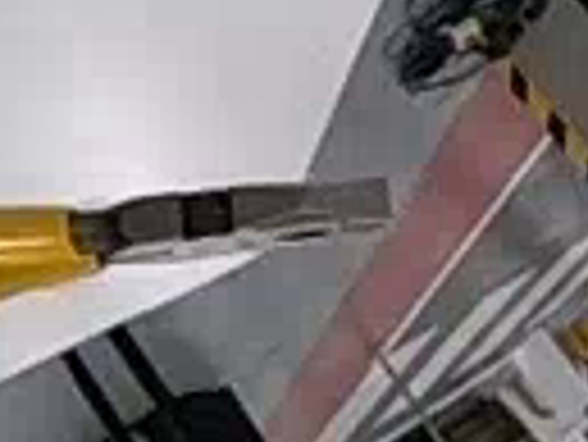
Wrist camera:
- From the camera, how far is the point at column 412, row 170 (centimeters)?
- Its depth is about 357.6 centimeters.
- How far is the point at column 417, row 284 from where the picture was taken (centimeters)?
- It's roughly 495.2 centimeters from the lens.
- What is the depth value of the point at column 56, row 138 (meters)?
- 0.614 meters or so.
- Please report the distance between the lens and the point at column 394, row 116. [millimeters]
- It's roughly 3053 millimeters from the lens.
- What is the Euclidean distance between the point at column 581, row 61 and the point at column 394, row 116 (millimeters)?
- I get 603 millimeters.
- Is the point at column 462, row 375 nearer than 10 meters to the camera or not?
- yes
